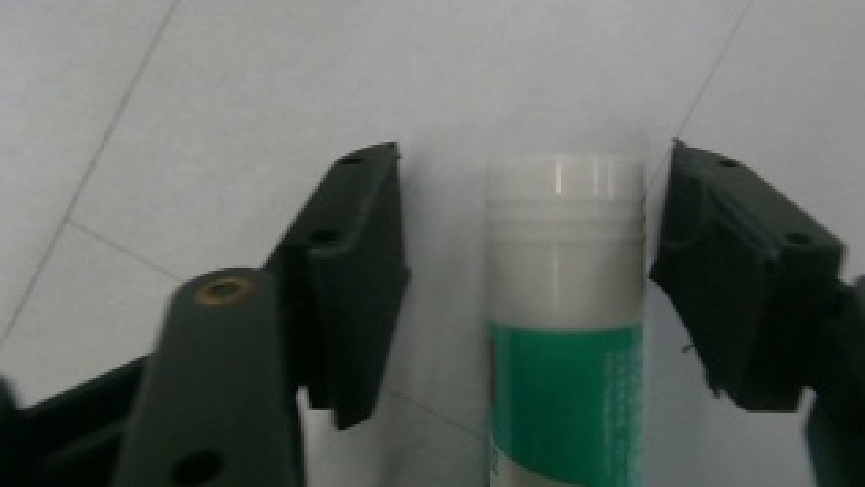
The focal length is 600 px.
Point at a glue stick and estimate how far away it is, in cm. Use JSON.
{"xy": [562, 201], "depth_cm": 8.6}
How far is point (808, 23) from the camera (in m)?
0.11
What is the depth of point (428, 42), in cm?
10.8
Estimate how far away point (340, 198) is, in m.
0.08
